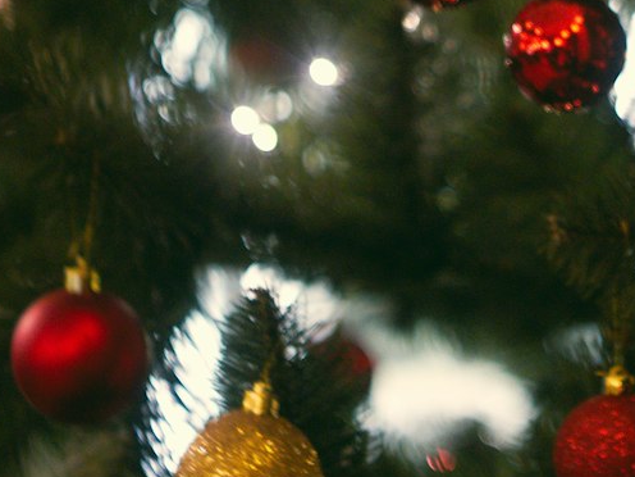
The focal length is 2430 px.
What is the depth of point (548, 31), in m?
1.019
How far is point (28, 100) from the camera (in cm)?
114.5
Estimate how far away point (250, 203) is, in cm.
120.7
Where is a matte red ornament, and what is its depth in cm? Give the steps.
Pixel: (80, 353)
Opposite edges: (71, 268), (87, 422)
Apparent span = sqrt((87 - 71)**2 + (422 - 268)**2) = 155 px
Physical span ~ 6.7 cm
Distance from the camera = focal length * physical span / apparent span = 2430 * 6.7 / 155 = 105.0 cm
